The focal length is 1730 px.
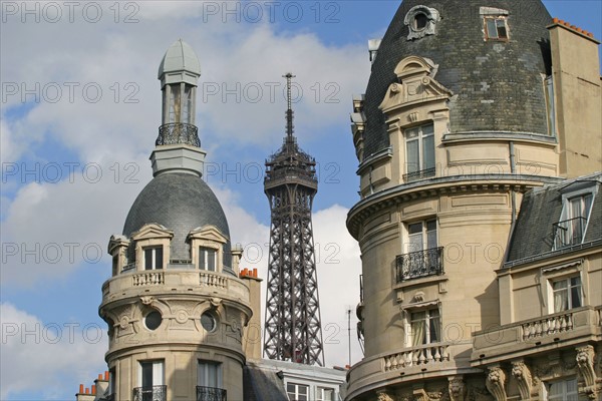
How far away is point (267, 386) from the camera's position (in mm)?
71625

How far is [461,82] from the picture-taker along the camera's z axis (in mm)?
54500

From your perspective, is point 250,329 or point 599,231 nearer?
point 599,231

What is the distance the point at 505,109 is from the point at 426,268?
5.58m

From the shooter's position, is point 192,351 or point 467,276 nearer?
point 467,276

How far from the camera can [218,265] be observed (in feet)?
218

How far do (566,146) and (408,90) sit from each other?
530 centimetres

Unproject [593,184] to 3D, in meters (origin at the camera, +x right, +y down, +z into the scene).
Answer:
(8.55, -0.45, 50.50)

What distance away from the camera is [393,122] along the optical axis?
181 ft

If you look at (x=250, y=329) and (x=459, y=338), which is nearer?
(x=459, y=338)

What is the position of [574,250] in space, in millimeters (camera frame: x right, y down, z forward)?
(7736, 1405, 48875)

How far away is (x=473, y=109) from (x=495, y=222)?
148 inches

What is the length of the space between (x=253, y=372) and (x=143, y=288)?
9041 millimetres

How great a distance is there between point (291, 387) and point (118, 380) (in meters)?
10.9

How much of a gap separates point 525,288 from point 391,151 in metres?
7.31

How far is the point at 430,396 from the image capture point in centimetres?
5138

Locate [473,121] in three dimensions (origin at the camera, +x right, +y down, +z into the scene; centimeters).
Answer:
(537, -246, 5388)

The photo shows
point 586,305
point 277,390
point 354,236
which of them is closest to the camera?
point 586,305

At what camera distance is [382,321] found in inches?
2127

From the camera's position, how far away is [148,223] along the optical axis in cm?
6650

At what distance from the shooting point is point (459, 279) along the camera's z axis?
52.5m

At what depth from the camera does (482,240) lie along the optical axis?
52656mm

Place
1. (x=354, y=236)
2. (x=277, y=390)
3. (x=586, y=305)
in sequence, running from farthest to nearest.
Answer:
1. (x=277, y=390)
2. (x=354, y=236)
3. (x=586, y=305)
